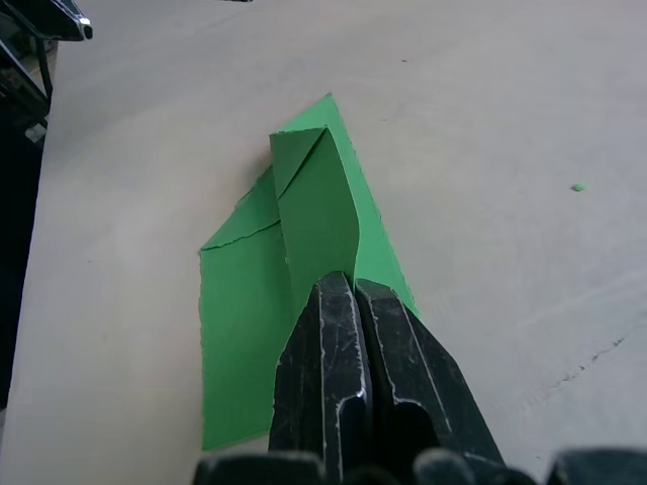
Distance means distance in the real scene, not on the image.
The segment joining the point at [461, 108] and the point at [612, 406] has a length of 4.7 in.
Along the camera's viewing axis, the point at [469, 269] is 4.9 in out.
The point at [461, 108] is at a depth of 6.5 in.
